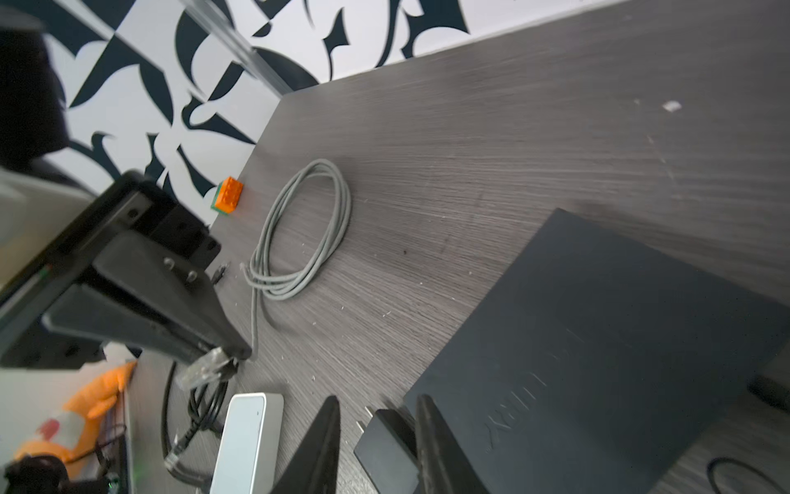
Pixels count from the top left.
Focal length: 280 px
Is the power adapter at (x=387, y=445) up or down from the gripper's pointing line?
Down

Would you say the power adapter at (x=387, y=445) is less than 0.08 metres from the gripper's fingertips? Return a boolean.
False

